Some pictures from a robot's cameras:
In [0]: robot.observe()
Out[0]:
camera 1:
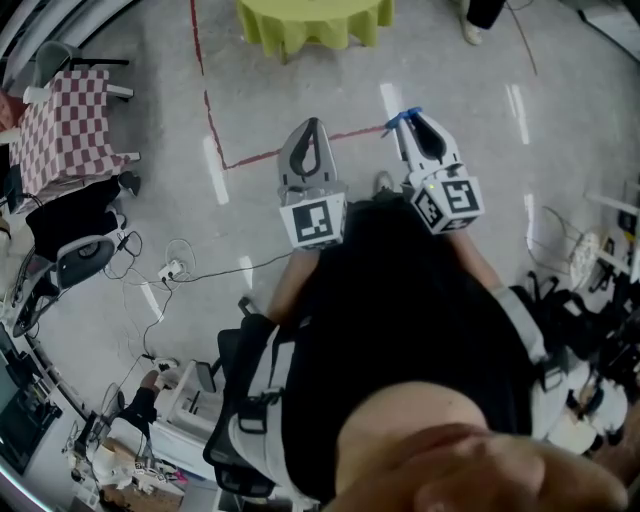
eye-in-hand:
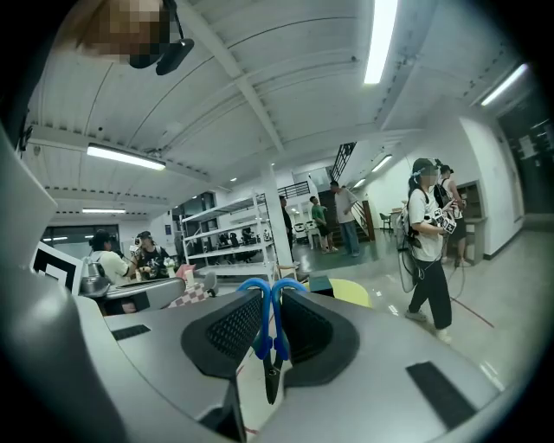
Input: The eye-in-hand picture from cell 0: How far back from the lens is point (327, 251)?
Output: Close to 11.3 ft.
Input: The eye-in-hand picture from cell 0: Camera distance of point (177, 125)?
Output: The depth is 3.6 ft.
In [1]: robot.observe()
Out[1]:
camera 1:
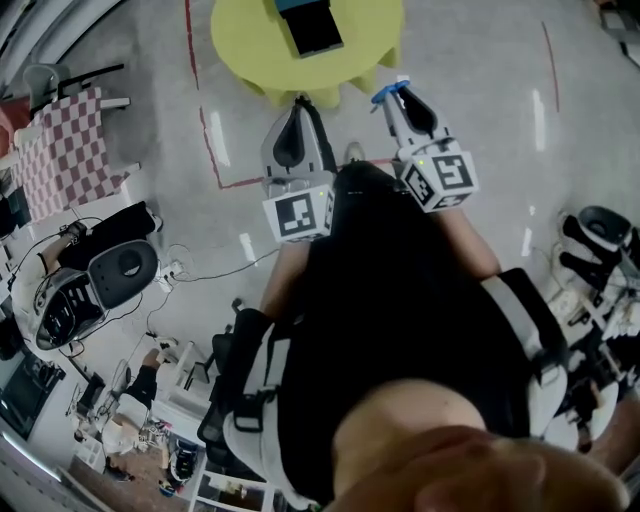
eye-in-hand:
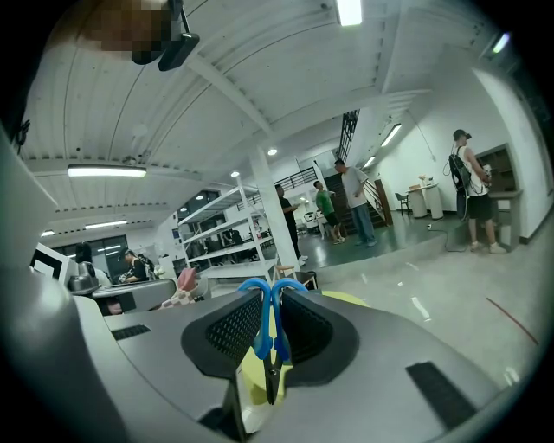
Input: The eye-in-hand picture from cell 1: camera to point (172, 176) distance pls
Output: The camera is 6.8 ft from point (172, 176).
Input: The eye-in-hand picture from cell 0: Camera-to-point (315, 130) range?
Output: Close to 6.7 ft.
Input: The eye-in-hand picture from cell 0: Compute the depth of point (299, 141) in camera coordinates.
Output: Close to 7.4 ft.
